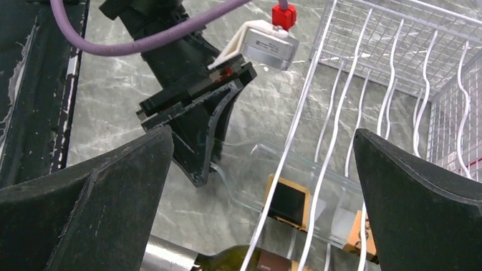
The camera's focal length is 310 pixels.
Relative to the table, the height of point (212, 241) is 0 inches.
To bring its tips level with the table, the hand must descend 9 inches.
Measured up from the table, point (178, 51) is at 6 inches.
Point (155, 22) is 6 inches above the table.
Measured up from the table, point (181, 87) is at 5 inches.
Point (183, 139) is 3 inches above the table.
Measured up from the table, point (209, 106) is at 5 inches.
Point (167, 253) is 2 inches above the table.
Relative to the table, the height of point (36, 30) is 0 inches.
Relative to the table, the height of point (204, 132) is 4 inches.
